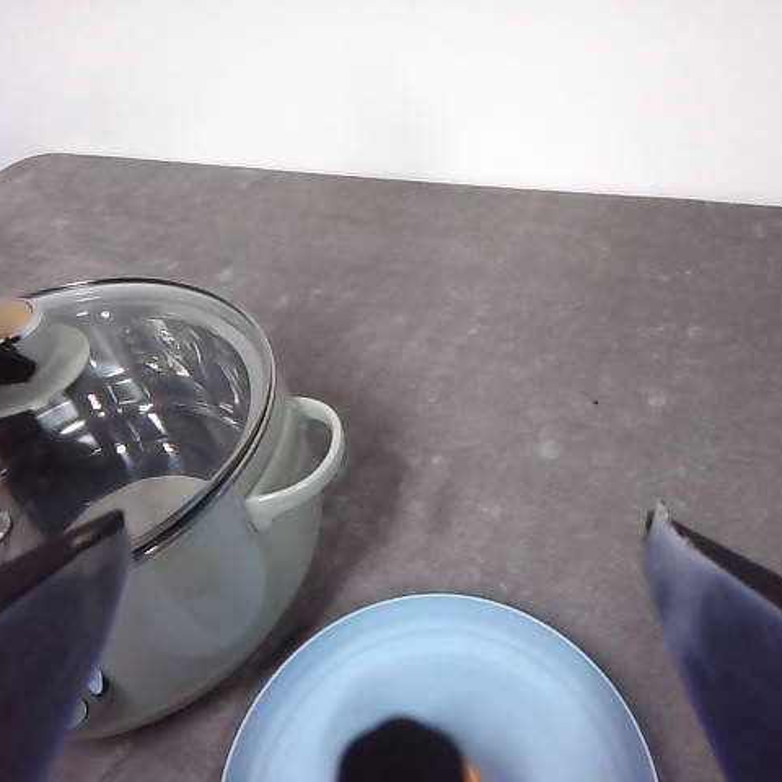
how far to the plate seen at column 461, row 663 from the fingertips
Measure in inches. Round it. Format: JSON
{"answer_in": 11}
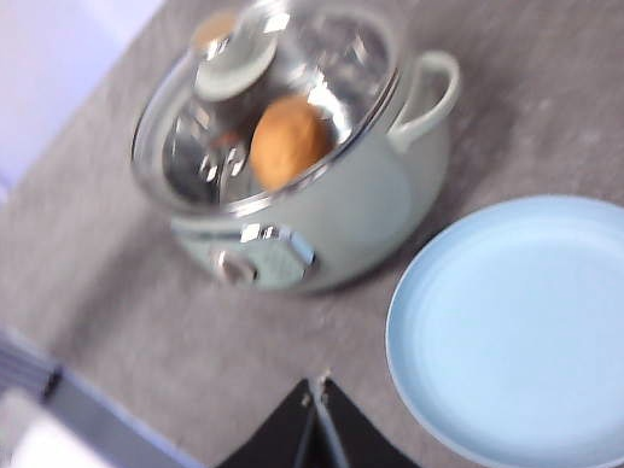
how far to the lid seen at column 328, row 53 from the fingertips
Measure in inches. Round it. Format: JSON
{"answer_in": 16}
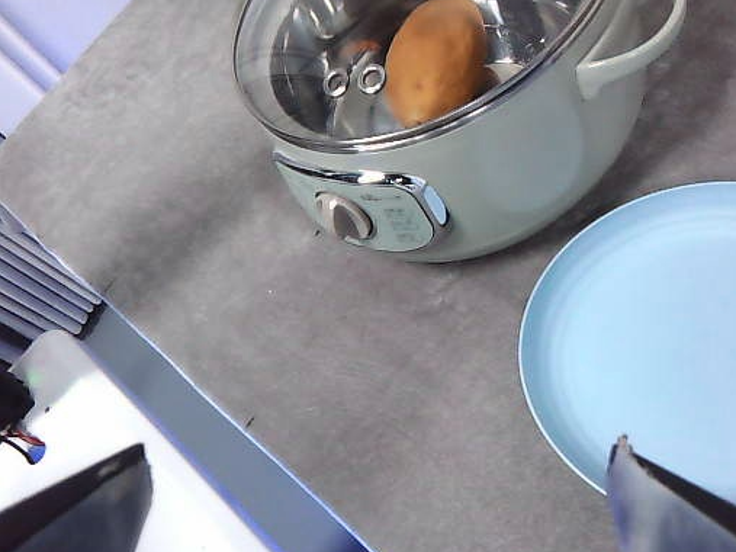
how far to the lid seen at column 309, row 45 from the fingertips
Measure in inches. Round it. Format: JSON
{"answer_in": 16}
